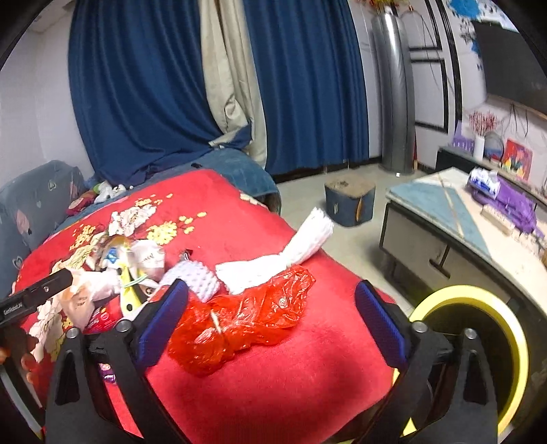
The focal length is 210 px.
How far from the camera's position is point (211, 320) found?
0.139 m

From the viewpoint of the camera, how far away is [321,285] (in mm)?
212

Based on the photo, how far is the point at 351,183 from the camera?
1.238 m

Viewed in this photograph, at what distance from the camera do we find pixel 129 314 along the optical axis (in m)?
0.169

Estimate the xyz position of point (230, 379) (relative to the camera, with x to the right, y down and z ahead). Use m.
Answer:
(-0.034, 0.125, 0.134)

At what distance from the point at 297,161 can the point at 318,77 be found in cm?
85.0

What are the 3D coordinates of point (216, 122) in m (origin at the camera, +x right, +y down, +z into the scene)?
(-0.427, -0.793, 1.449)

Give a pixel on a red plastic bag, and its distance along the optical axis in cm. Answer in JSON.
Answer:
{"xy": [239, 321], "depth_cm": 14.6}

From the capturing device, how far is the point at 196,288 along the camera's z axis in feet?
0.605

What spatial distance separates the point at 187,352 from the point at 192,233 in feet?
0.777

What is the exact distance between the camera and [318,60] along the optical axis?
144.1 centimetres

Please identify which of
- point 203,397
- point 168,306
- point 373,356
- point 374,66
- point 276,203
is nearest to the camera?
point 168,306

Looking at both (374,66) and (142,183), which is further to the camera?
(374,66)

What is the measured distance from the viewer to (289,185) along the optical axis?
194.9cm

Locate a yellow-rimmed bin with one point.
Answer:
(513,342)

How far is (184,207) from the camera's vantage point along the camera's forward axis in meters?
0.421

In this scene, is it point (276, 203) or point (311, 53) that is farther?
point (311, 53)

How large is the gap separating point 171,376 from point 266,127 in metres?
1.859

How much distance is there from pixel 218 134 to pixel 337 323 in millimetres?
1650
